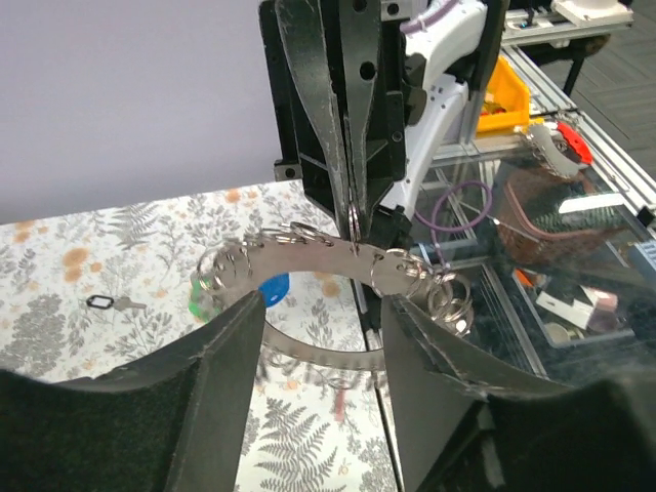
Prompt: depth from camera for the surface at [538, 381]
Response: roughly 7 centimetres

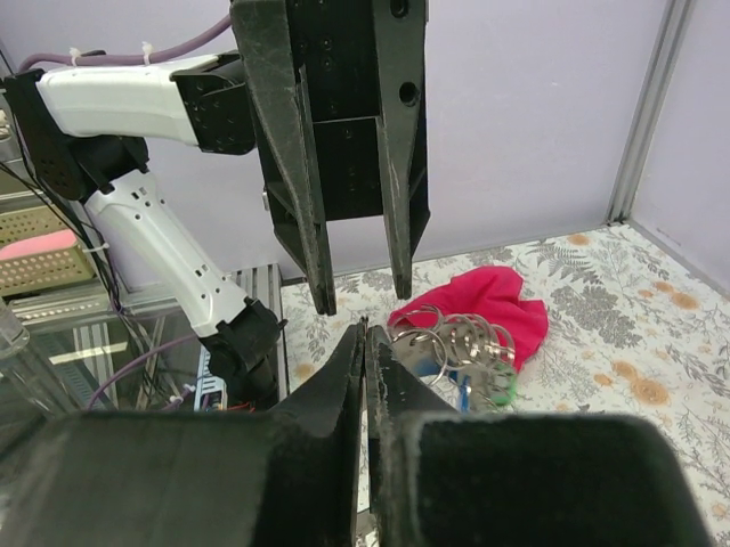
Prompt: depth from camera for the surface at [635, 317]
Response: roughly 69 centimetres

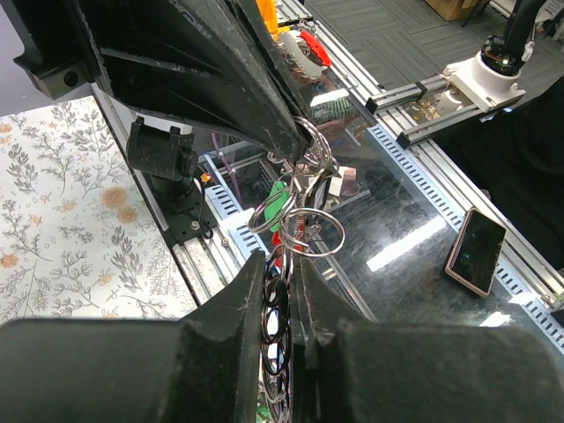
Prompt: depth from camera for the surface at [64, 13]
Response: roughly 12 centimetres

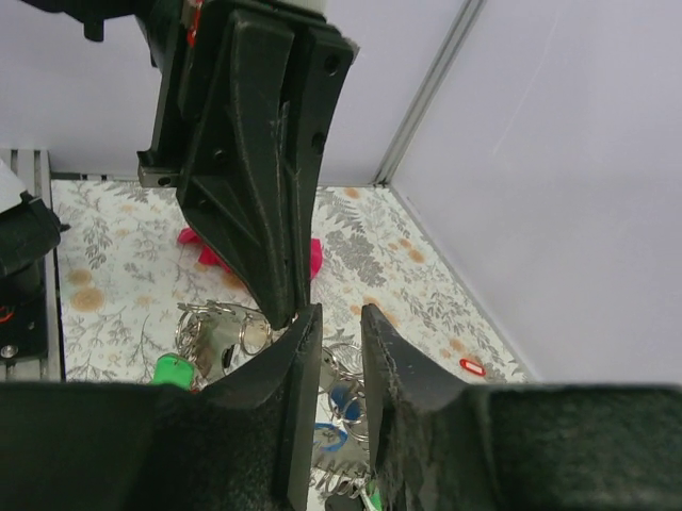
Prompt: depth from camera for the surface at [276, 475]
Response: roughly 6 centimetres

